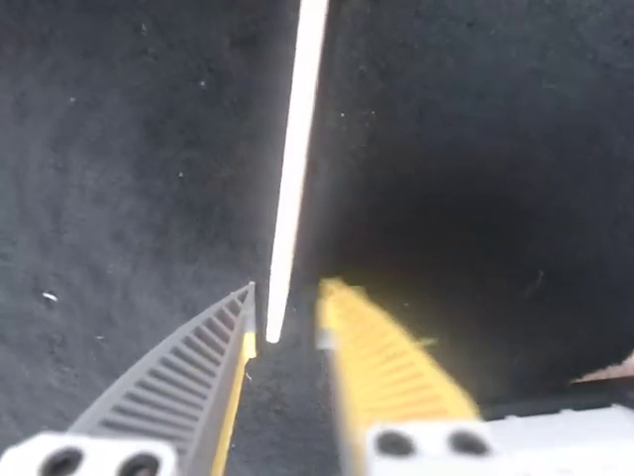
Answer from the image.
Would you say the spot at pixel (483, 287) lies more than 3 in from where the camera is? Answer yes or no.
Yes.
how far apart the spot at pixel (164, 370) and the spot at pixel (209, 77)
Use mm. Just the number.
77
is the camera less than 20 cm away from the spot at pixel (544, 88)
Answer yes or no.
Yes.
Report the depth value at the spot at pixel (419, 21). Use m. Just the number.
0.114
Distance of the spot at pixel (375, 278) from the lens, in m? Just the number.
0.134
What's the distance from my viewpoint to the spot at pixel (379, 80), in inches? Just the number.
4.7
